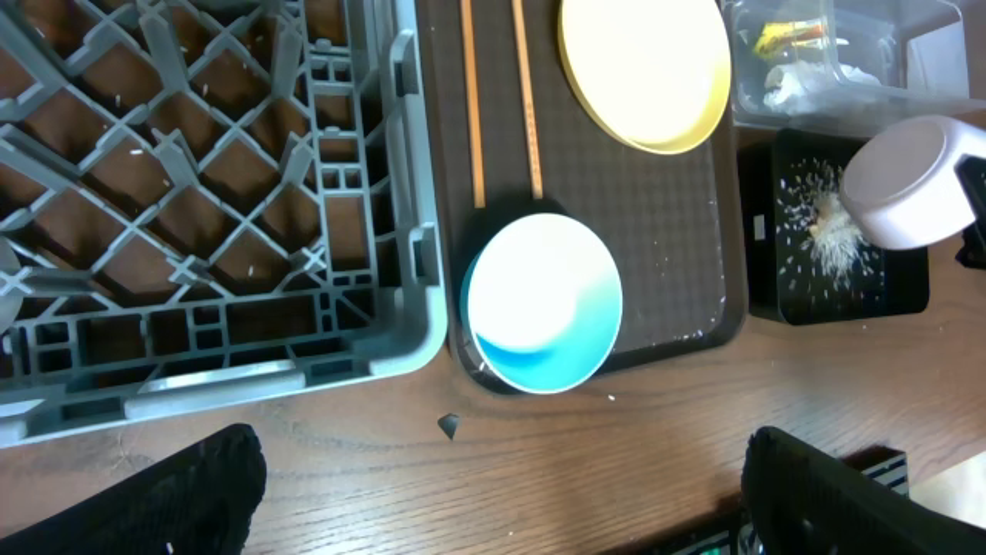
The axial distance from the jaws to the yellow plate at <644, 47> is 40.9 cm.
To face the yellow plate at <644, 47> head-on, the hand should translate 12.9 cm right and 6.2 cm up.
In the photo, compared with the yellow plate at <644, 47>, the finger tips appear lower.
